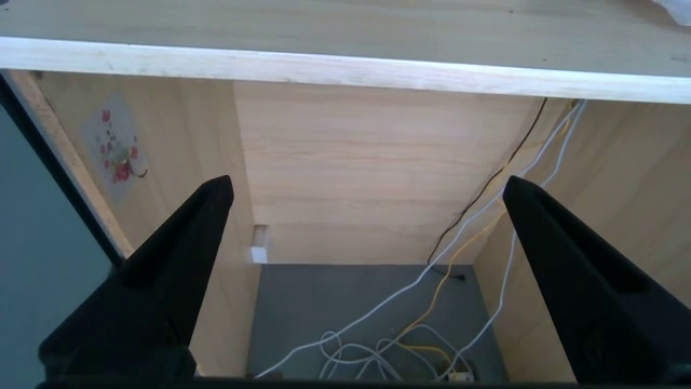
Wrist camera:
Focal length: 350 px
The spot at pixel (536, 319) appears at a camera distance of 37.0 in.
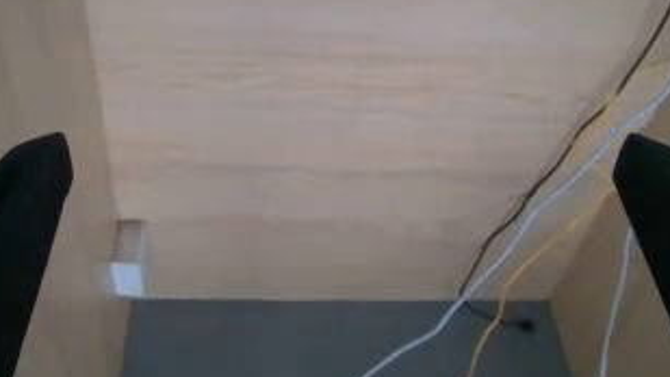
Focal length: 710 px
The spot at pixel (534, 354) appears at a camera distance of 50.0 in.
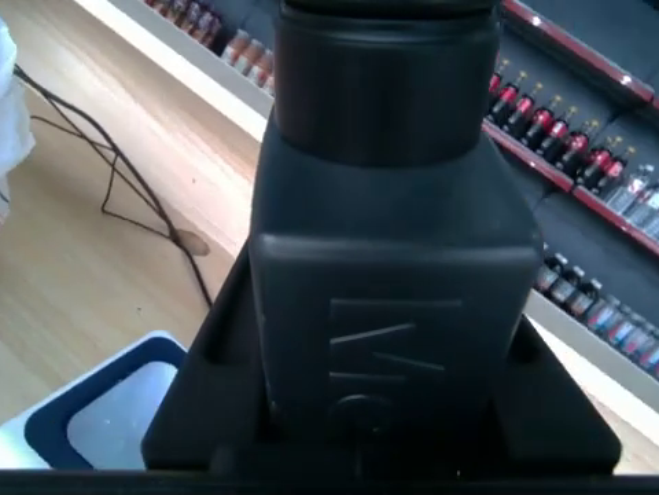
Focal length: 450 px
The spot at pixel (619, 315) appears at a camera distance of 75.9 in.
